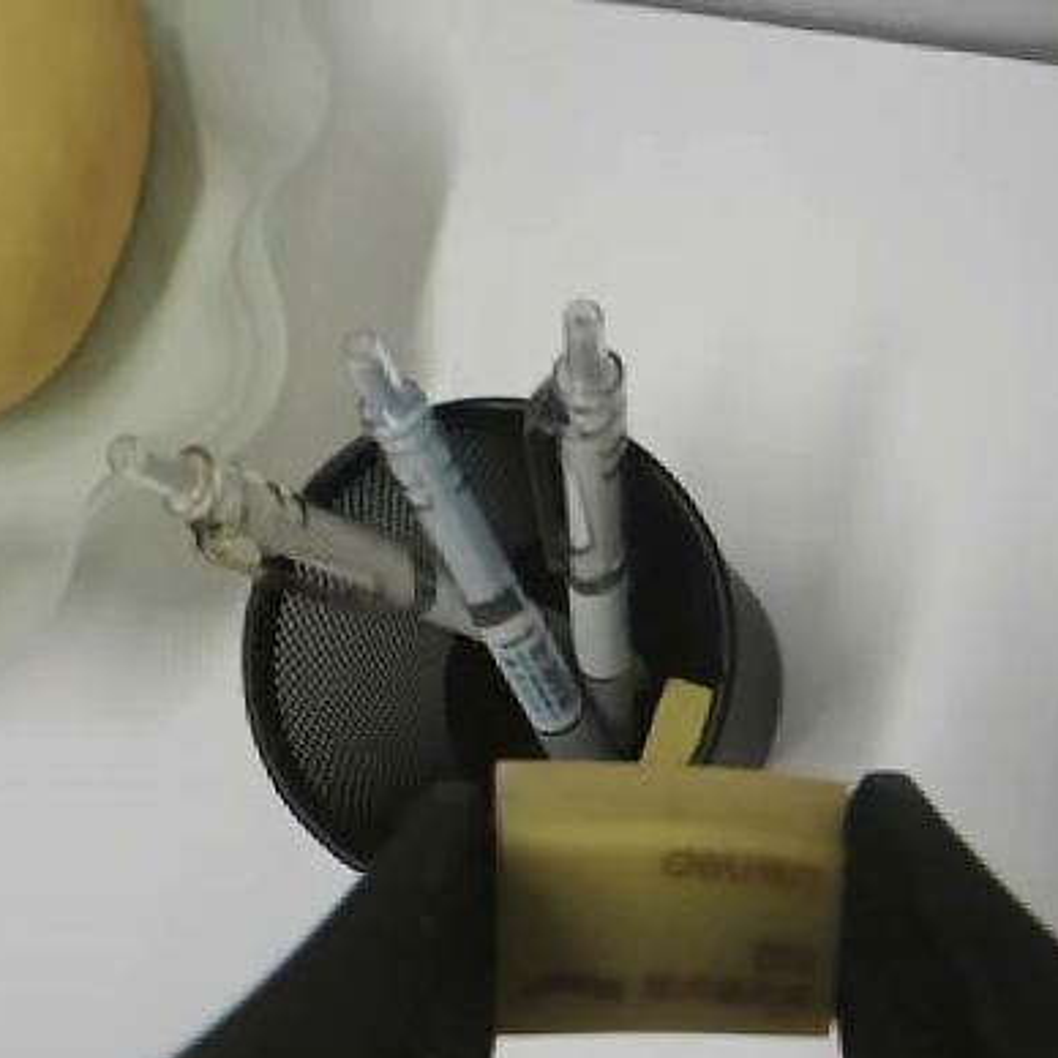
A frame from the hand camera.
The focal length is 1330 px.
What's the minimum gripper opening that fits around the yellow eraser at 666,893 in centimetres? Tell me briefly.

2.8 centimeters wide.

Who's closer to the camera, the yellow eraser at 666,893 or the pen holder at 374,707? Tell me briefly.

the yellow eraser

